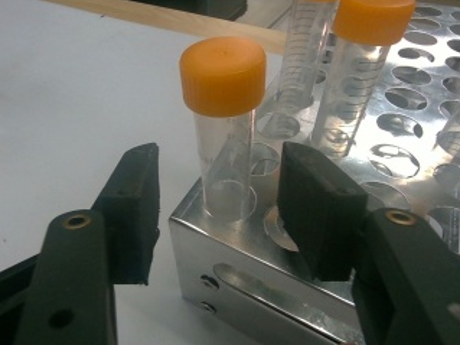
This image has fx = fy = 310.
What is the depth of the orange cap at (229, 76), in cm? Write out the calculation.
Actual size ≈ 2.0 cm
Endpoints: (180, 76), (264, 76)
Size in the image = 264 − 180 = 84 px
Depth = focal length × actual size ÷ size in the image = 310 × 2.0 ÷ 84 = 7.4 cm
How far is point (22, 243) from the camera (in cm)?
18.5
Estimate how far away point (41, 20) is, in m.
0.400
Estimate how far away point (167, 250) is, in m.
0.180
